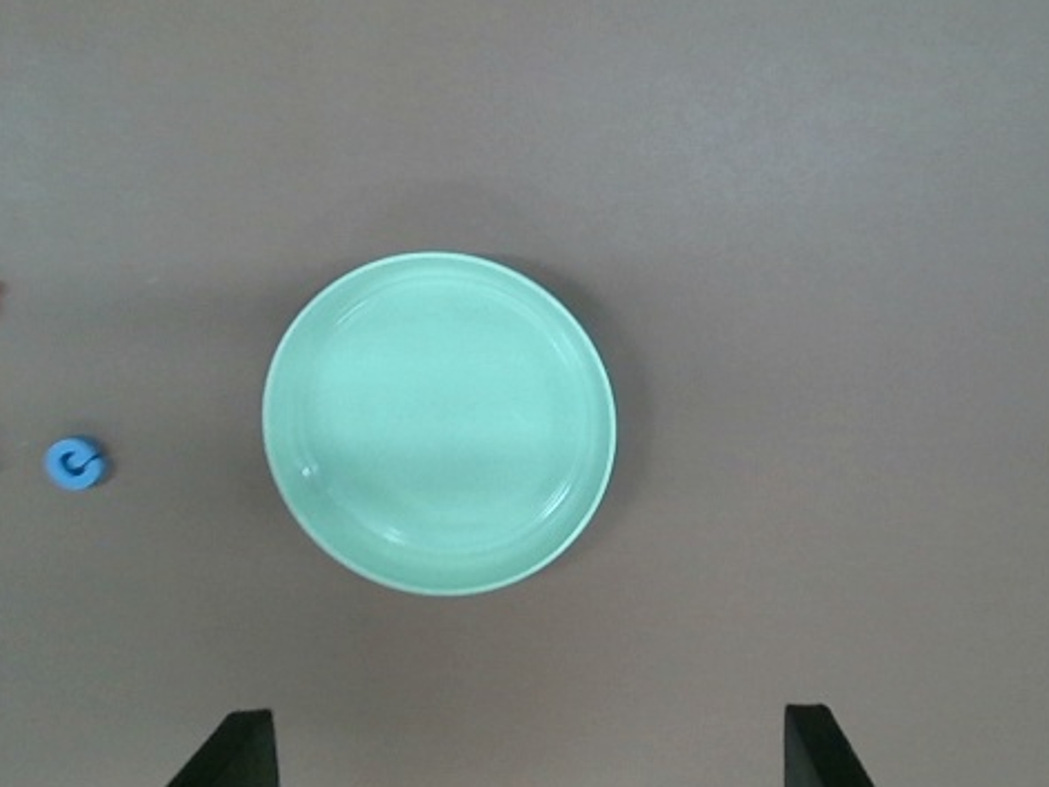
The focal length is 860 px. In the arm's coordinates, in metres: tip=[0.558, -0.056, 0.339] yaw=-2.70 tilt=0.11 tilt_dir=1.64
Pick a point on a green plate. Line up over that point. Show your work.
Green plate: at (441, 414)
Going straight down, the gripper lands at: (585, 386)
Gap right in the picture: about -0.085 m
Gap up in the picture: about -0.018 m
Picture right, in the arm's axes = (cos(yaw), sin(yaw)) = (cos(-2.70), sin(-2.70)) = (-0.904, -0.427)
Picture up, in the arm's axes = (-sin(yaw), cos(yaw)) = (0.427, -0.904)
Move = gap right * picture right + gap up * picture up = -0.085 * (-0.904, -0.427) + (-0.018) * (0.427, -0.904) = (0.069, 0.053) m
New position = tip + move = (0.558, -0.056) + (0.069, 0.053) = (0.627, -0.003) m
Distance to move = sqrt(0.069^2 + 0.053^2) = 0.087 m
Lined up to begin with (within 0.02 m)? 0.087 >= 0.02, so no
